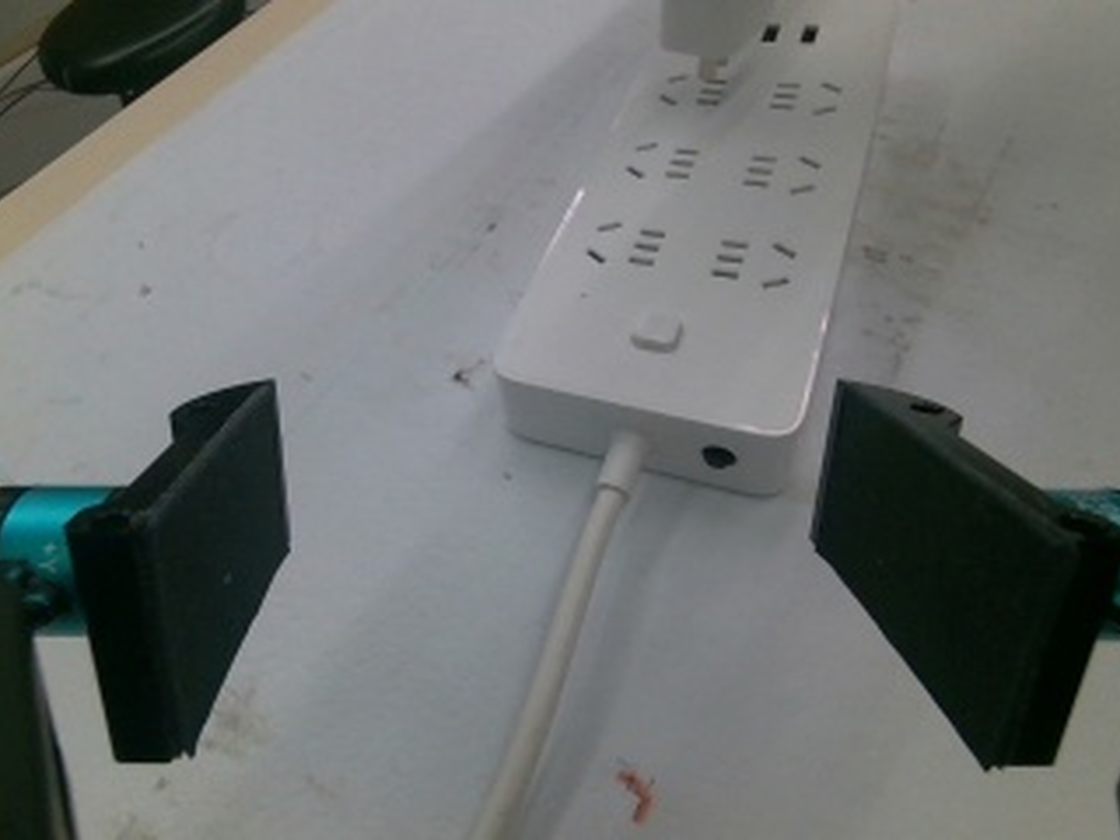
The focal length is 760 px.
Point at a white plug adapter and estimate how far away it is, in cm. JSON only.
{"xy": [670, 320], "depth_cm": 21.3}
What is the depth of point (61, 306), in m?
0.326
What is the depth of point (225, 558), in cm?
8.7
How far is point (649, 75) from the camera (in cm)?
29.0
